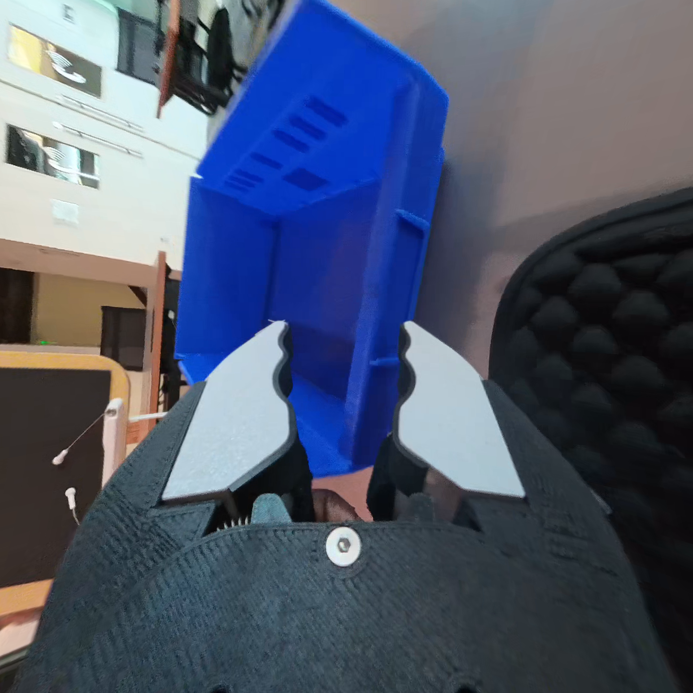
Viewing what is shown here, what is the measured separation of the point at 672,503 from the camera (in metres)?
0.09

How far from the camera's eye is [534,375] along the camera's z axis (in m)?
0.12

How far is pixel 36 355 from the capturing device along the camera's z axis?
0.38m

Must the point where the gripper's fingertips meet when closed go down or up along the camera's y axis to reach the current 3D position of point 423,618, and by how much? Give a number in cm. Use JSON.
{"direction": "down", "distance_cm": 4.9}

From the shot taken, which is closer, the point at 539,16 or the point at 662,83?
the point at 662,83

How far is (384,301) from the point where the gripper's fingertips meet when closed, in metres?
0.02

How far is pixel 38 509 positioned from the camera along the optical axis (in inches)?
15.17

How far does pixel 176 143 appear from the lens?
412.6 cm

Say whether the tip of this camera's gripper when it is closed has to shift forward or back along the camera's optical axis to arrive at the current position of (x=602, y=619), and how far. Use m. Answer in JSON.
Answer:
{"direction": "back", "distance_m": 0.099}

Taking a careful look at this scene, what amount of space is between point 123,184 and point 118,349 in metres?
3.04

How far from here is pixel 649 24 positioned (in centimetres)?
11.0

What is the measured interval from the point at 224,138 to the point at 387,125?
13.7 centimetres

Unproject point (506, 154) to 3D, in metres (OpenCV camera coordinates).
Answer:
(0.083, -0.100, 0.151)

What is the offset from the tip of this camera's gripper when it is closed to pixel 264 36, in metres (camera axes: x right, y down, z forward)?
(-0.710, -2.673, 2.373)

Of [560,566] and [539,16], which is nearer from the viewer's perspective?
[560,566]

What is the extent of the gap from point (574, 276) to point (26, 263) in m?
5.85

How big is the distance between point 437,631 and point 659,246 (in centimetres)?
12.4

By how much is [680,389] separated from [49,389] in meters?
0.58

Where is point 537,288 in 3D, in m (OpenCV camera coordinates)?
(0.079, -0.024, 0.119)

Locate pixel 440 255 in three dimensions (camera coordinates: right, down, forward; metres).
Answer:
(0.059, -0.057, 0.180)

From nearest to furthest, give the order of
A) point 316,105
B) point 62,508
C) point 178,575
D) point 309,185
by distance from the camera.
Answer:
point 178,575 → point 316,105 → point 309,185 → point 62,508

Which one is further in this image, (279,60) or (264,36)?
(264,36)

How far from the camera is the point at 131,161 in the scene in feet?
12.56

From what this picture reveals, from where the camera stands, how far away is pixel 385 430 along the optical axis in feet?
0.58

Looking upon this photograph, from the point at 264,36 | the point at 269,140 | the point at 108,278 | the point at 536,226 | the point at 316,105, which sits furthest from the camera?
the point at 108,278

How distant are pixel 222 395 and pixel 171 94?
2679mm

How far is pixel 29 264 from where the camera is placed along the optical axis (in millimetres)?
3872
